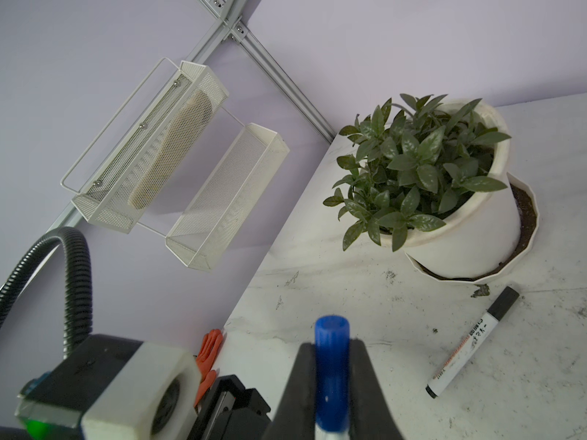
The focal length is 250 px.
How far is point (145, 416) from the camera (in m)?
0.08
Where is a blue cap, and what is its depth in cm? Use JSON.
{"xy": [330, 326], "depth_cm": 8.8}
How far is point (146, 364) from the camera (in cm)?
9.6
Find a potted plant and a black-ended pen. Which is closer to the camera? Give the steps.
Potted plant: pixel (430, 200), depth ≈ 21.1 cm
Black-ended pen: pixel (509, 295), depth ≈ 25.9 cm
Compare the depths: 21.1 < 25.9
Closer to the camera: potted plant
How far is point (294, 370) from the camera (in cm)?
7.7
